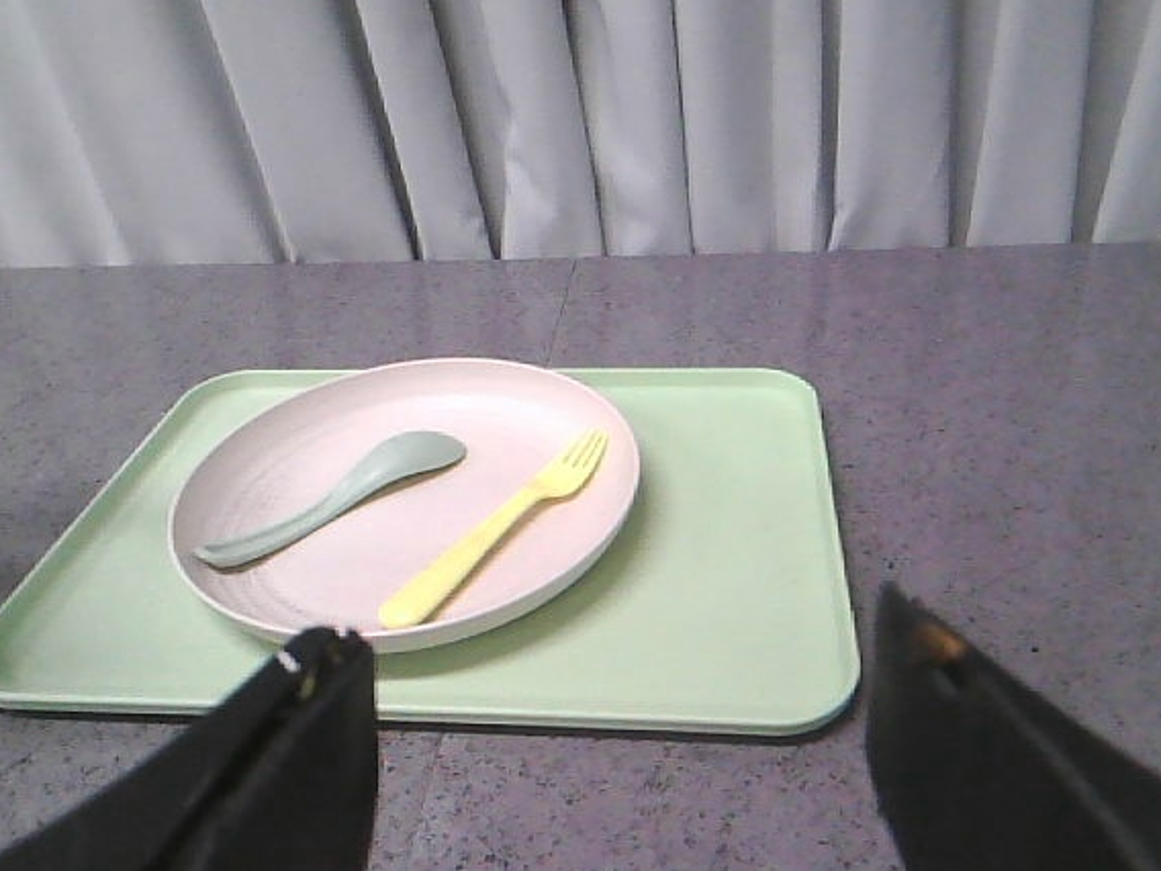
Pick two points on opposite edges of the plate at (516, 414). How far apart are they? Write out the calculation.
Real size ≈ 21.8 cm
Opposite edges: (173, 561), (639, 452)
Size in pixels = √((639 - 173)² + (561 - 452)²) = 479 px
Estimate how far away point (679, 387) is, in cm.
60.2
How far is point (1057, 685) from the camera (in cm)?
39.8
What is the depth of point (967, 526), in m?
0.48
